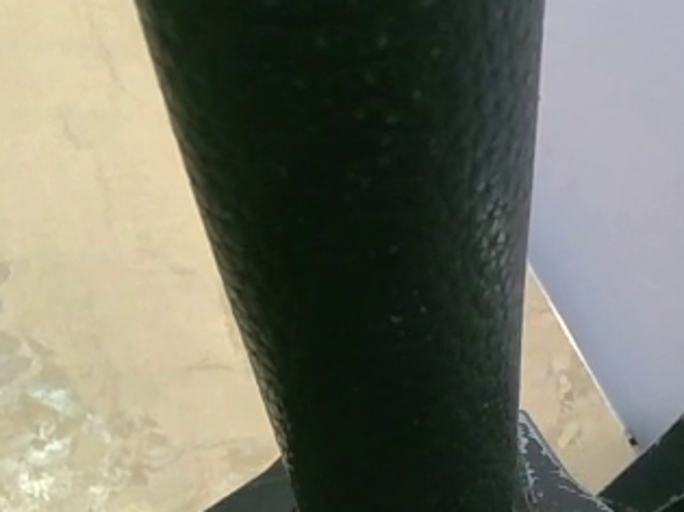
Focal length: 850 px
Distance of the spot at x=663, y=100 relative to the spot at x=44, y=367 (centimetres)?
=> Around 62.4 cm, point to point.
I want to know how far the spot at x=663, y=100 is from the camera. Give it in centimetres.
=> 83.4 cm or so.
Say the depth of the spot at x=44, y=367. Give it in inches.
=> About 22.0 in.
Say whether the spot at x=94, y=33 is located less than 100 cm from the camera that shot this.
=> Yes.
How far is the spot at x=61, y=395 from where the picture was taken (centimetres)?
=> I'd estimate 55.5 cm.
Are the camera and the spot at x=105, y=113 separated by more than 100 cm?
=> No.
